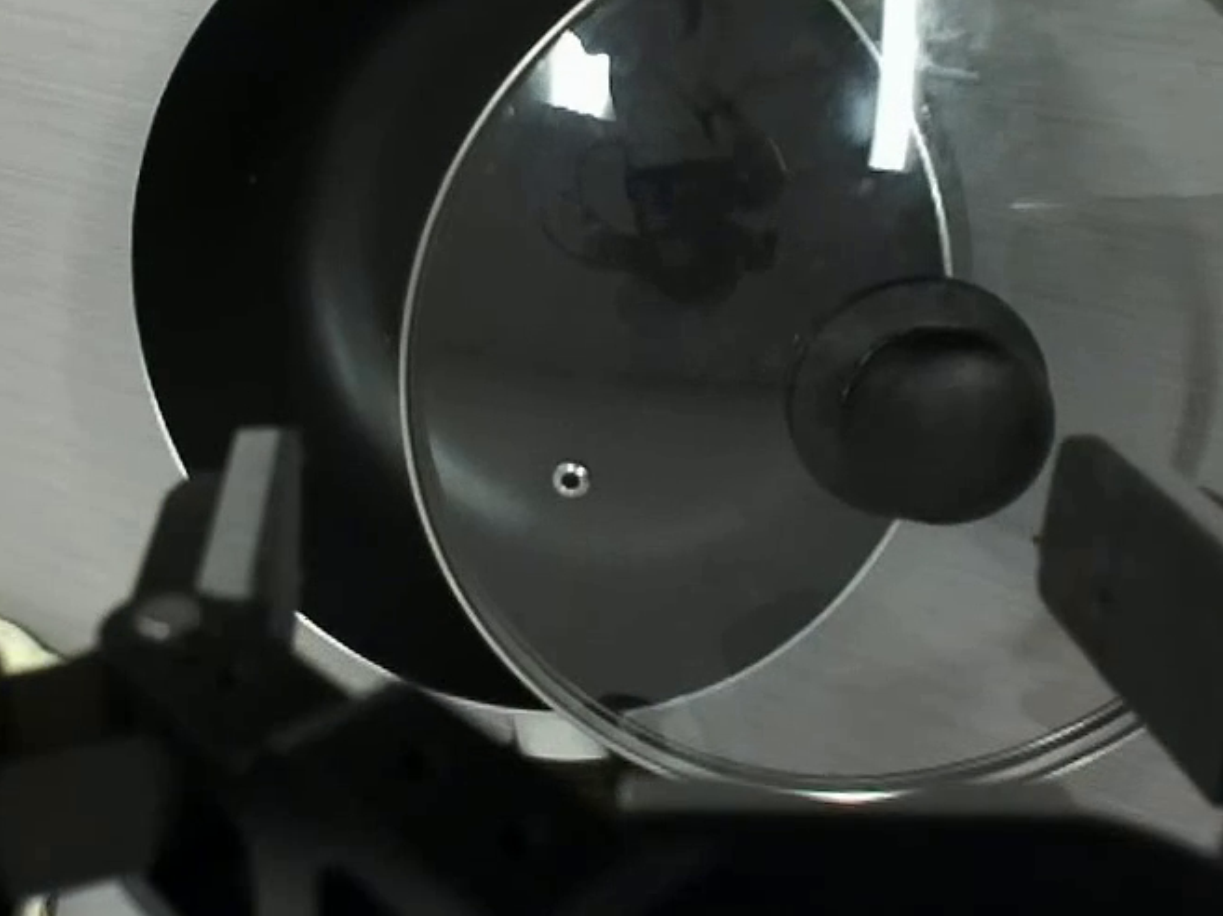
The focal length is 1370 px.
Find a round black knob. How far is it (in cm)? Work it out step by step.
Pixel: (916, 386)
Edges: (921, 280), (921, 520)
Size in pixels = 520 - 280 = 240 px
Real size ≈ 5.5 cm
Depth = focal length · real size / size in pixels = 1370 · 5.5 / 240 = 31.4 cm
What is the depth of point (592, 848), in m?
0.084
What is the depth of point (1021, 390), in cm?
30.1
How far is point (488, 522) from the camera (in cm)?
36.1
